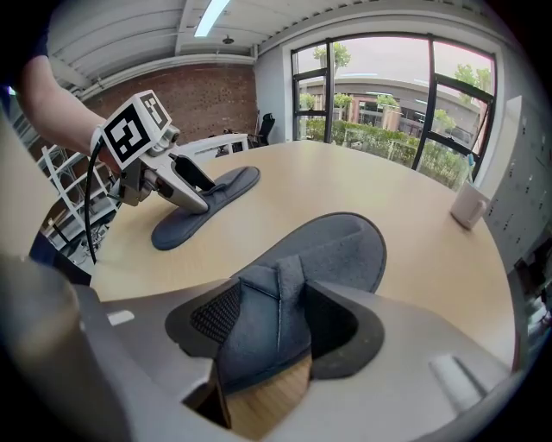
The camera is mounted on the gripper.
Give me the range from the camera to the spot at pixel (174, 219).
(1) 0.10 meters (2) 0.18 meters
(2) 0.18 meters
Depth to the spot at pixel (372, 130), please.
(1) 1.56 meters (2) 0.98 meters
(1) 1.56 meters
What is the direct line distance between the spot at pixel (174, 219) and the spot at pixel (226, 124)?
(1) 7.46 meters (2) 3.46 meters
(2) 3.46 meters
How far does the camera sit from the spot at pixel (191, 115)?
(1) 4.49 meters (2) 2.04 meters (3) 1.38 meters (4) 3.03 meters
(2) 2.04 meters
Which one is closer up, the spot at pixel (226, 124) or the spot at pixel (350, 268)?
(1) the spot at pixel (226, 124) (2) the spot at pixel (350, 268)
(2) the spot at pixel (350, 268)
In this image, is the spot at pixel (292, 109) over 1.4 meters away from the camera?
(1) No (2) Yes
(2) Yes
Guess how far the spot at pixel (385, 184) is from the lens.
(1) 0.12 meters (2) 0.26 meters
(2) 0.26 meters
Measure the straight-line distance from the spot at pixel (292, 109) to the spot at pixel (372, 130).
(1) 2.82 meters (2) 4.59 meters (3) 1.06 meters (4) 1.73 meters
(4) 1.73 meters
